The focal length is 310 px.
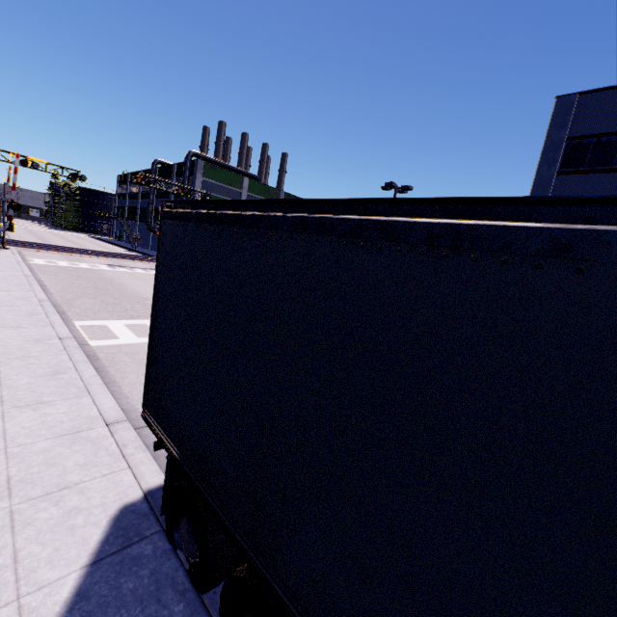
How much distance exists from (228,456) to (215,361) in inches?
33.2

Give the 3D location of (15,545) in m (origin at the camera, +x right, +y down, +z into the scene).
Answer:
(-3.04, 2.46, 3.20)

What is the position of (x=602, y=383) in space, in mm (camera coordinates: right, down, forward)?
(1029, 262, 1081)

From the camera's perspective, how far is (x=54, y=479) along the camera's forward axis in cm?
407

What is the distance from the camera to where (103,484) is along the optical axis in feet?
13.6

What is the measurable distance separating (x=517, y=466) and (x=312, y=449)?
116 centimetres

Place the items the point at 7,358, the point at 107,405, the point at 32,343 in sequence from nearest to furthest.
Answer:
the point at 107,405 → the point at 7,358 → the point at 32,343

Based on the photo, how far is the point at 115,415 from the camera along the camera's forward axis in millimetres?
5652

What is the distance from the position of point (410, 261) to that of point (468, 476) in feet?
3.37

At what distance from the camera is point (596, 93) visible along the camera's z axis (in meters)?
16.6

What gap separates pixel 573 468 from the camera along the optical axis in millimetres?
1132

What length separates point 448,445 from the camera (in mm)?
1434

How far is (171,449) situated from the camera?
3.47 meters

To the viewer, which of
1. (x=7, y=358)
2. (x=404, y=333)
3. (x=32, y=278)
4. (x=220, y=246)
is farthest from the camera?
(x=32, y=278)

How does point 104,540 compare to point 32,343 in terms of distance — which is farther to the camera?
point 32,343

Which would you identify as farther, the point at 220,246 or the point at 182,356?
the point at 182,356

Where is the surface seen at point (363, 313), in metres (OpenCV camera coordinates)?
(0.32, 0.03, 1.76)

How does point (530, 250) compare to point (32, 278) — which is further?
point (32, 278)

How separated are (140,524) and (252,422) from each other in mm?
2548

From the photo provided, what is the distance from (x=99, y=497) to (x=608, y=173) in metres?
24.2

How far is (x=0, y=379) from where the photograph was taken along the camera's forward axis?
20.3ft

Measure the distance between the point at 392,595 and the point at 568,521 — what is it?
101 cm

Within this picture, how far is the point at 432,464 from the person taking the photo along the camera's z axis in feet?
4.87
